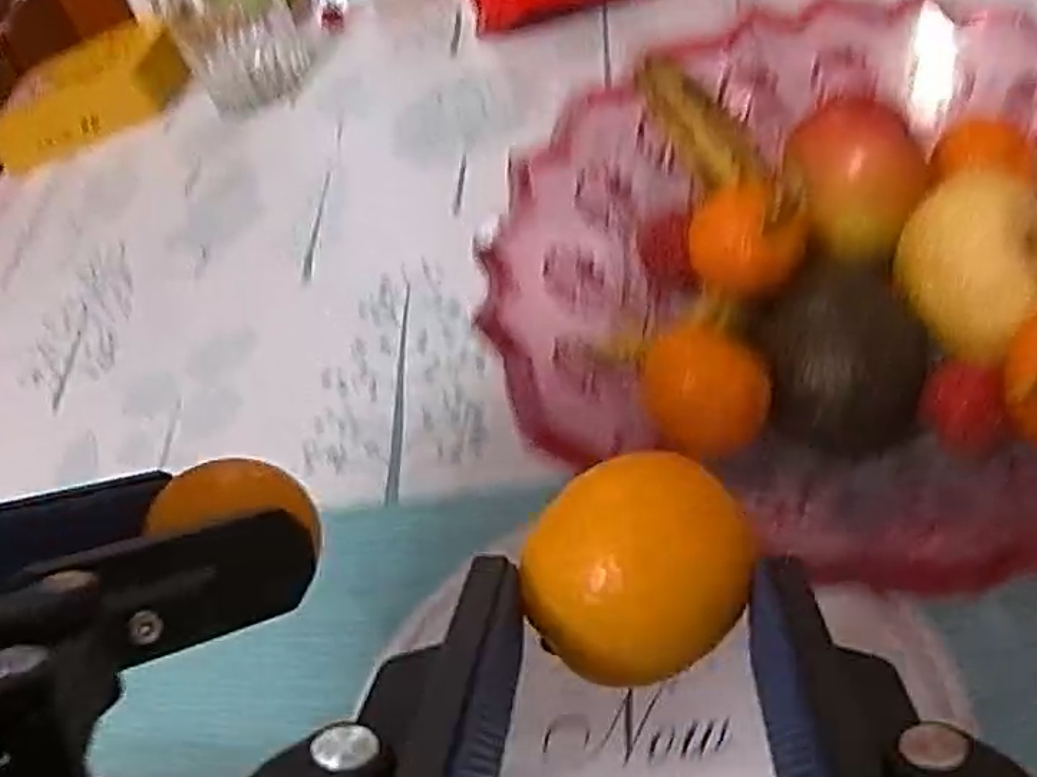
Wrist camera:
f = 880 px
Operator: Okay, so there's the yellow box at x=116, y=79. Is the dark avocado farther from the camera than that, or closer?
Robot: Closer
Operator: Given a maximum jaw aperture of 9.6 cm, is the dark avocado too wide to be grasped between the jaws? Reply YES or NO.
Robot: NO
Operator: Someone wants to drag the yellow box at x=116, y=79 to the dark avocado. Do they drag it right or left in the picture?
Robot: Right
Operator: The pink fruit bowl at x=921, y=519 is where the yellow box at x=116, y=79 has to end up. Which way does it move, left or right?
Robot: Right
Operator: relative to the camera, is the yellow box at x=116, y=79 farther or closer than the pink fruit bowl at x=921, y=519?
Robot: Farther
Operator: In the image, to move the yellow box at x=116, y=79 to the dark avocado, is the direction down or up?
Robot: Down
